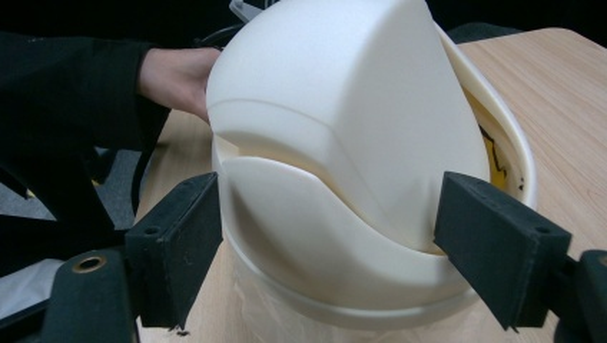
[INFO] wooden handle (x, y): no wooden handle in view
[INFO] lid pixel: (x=337, y=143)
